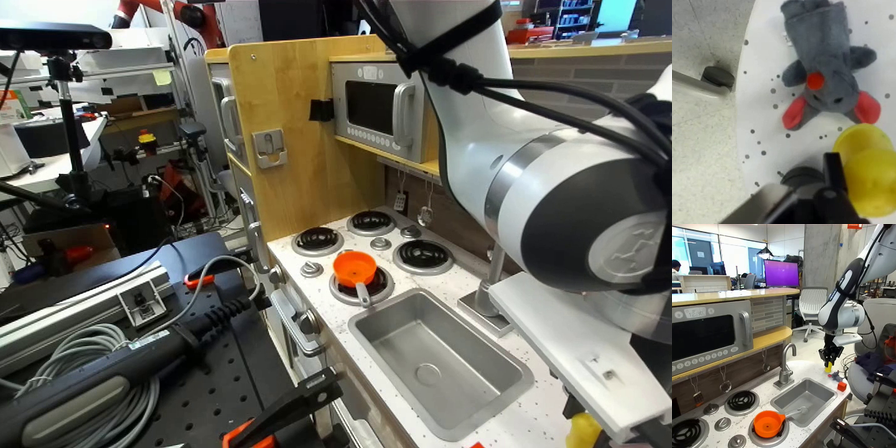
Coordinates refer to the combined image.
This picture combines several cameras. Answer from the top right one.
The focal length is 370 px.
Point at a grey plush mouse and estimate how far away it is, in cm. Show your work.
Location: (823, 49)
Edge pixels: (793, 62), (876, 56)
Size in pixels = √((876 - 793)² + (62 - 56)²) = 83 px
True size ≈ 4.4 cm
Distance from the camera = focal length · true size / size in pixels = 370 · 4.4 / 83 = 19.6 cm
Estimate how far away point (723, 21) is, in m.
0.736
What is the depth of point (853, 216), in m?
0.109
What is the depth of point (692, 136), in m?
0.816
